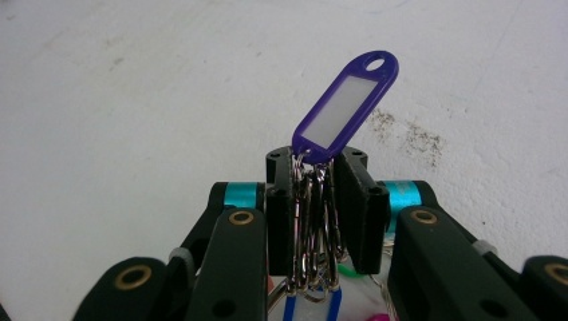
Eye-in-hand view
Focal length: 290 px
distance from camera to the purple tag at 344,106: 12 centimeters
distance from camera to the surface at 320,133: 12 centimeters
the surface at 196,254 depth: 7 centimeters
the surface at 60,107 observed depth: 24 centimeters
